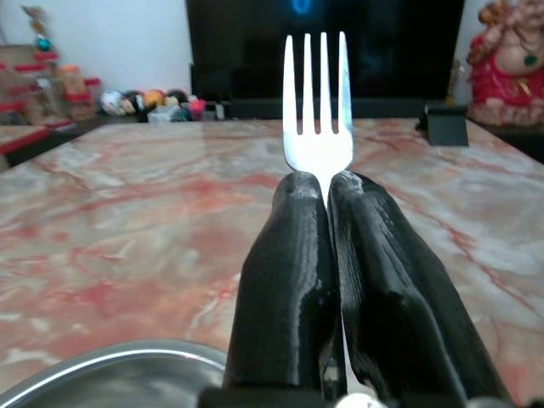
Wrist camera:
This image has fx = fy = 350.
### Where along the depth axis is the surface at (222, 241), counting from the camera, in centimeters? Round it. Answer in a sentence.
In this image, the depth of the surface at (222, 241) is roughly 36 centimeters.

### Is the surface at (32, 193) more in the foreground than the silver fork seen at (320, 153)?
no

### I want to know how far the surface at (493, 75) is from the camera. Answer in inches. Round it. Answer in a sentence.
From the viewpoint of this photo, the surface at (493, 75) is 50 inches away.

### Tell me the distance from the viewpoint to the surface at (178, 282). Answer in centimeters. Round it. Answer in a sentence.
The surface at (178, 282) has a depth from the camera of 30 centimeters.

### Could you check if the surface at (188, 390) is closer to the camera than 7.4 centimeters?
no

